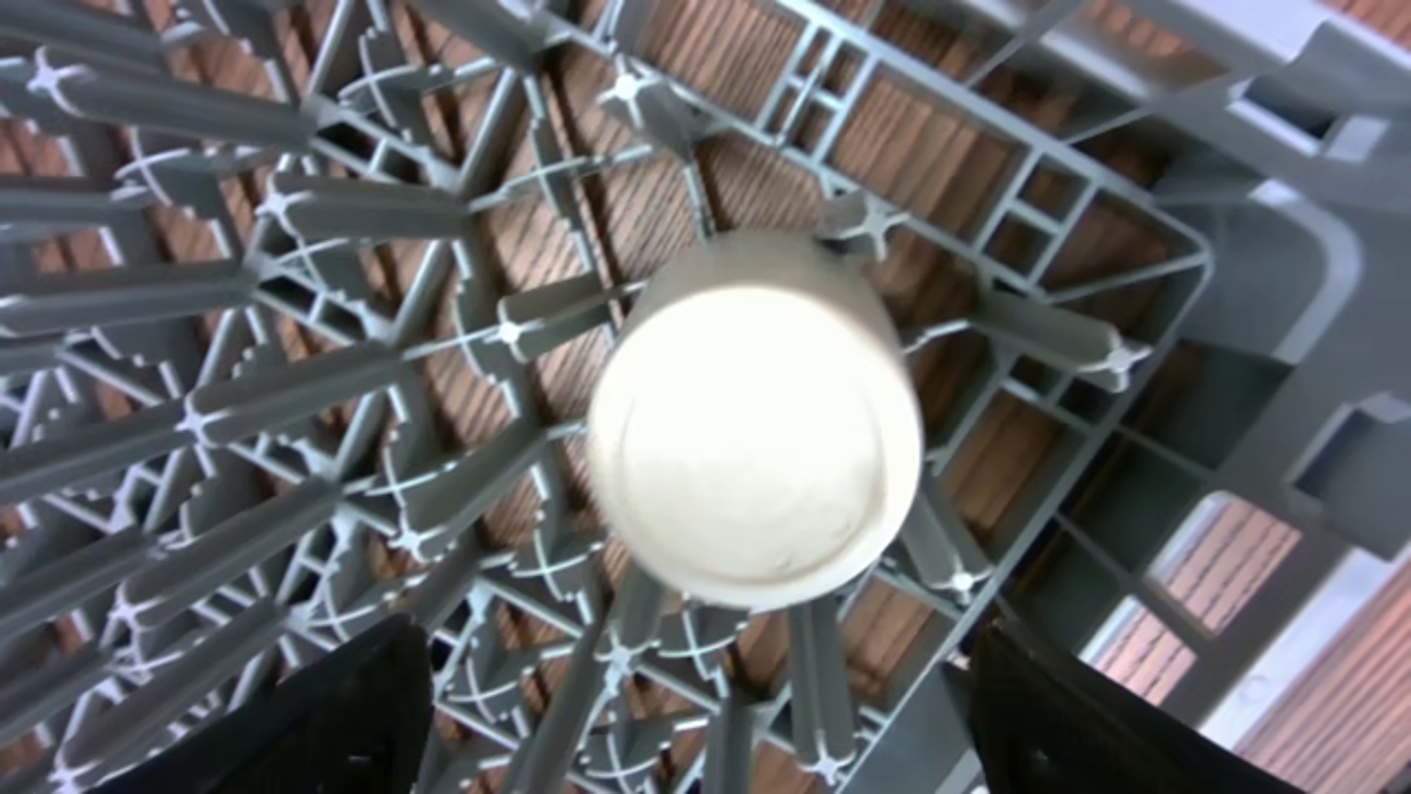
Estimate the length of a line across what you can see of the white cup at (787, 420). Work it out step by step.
Actual span ≈ 5.6 cm
Endpoints: (587, 420), (920, 420)
Span in the image = 920 − 587 = 333 px
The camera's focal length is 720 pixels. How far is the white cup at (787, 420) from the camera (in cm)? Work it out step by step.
Distance = focal length × actual span / span in the image = 720 × 5.6 / 333 = 12.1 cm
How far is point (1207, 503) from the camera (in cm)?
16.9
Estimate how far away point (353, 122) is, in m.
0.220
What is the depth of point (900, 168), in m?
0.213
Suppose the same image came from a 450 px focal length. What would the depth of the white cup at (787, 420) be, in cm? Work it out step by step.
Distance = focal length × actual span / span in the image = 450 × 5.6 / 333 = 7.6 cm
